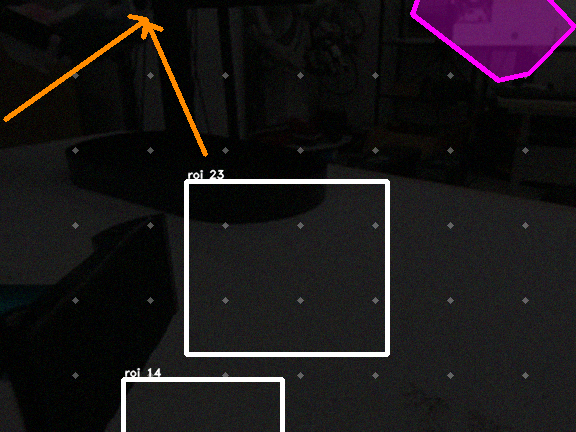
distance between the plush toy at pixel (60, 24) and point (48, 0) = 2.1 m
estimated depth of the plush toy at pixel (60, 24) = 0.5 m
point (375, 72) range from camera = 3.3 m
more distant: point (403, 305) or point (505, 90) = point (505, 90)
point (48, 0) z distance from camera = 2.2 m
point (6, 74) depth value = 1.8 m
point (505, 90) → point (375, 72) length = 2.0 m
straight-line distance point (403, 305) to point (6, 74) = 2.1 m
